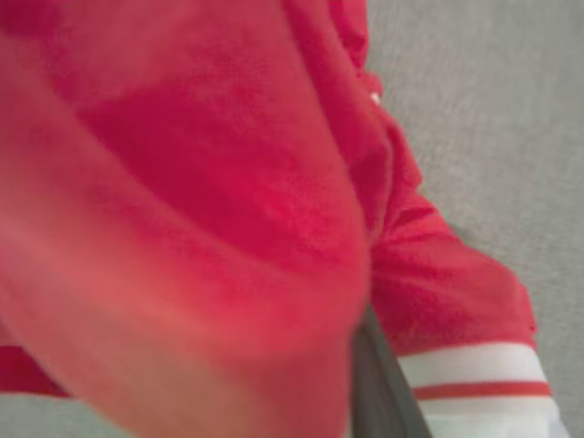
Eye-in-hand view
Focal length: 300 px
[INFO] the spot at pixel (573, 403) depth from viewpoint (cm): 13.1
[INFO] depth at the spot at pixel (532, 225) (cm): 13.3
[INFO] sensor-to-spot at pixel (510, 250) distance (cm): 13.3
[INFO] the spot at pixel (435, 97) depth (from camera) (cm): 13.7
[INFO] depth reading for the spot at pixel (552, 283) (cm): 13.2
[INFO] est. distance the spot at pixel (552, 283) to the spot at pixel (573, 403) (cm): 6.8
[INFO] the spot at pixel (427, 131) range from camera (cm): 13.6
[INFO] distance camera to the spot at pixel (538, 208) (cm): 13.4
